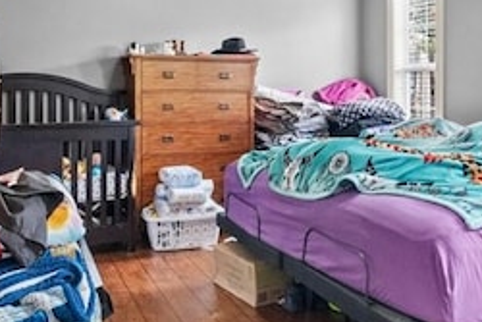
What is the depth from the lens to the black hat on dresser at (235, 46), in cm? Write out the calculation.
Edges: (214, 49), (253, 49)
Real size across the view ≈ 29.8 cm
Size in pixels = 253 - 214 = 39 px
Focal length ≈ 570 px
Distance from the camera = focal length · real size / size in pixels = 570 · 29.8 / 39 = 435.5 cm
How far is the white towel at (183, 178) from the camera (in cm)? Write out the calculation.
Edges: (158, 177), (203, 177)
Real size across the view ≈ 31.0 cm
Size in pixels = 203 - 158 = 45 px
Distance from the camera = focal length · real size / size in pixels = 570 · 31.0 / 45 = 392.7 cm
